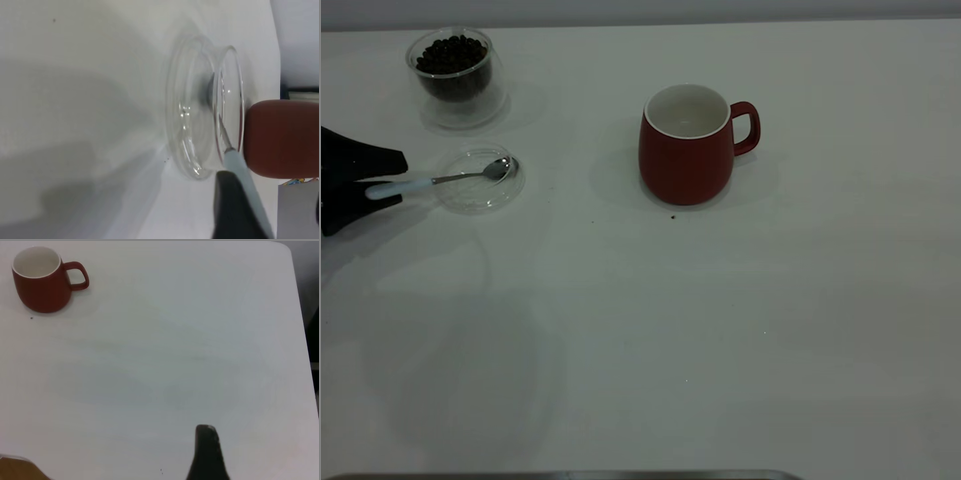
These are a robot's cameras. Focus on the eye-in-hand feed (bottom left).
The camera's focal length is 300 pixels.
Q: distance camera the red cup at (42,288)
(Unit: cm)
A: Approximately 50.8 cm.
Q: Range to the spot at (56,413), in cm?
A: Approximately 47.5 cm.
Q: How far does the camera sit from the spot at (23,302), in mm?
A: Approximately 553 mm.
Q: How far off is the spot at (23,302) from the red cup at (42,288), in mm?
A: Approximately 69 mm.
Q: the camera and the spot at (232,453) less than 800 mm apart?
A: Yep.
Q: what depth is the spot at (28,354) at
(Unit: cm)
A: Approximately 52.3 cm.
